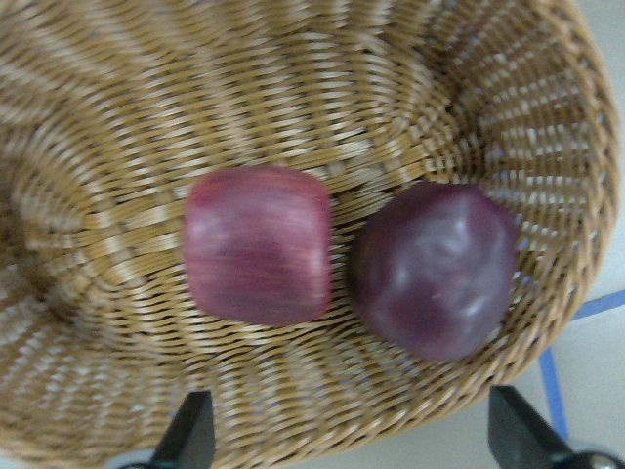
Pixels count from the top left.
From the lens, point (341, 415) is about 9.4 inches away.
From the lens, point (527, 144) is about 9.5 inches away.
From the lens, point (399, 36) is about 9.7 inches away.
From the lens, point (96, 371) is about 10.1 inches away.
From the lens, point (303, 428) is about 9.3 inches away.
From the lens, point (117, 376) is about 10.2 inches away.
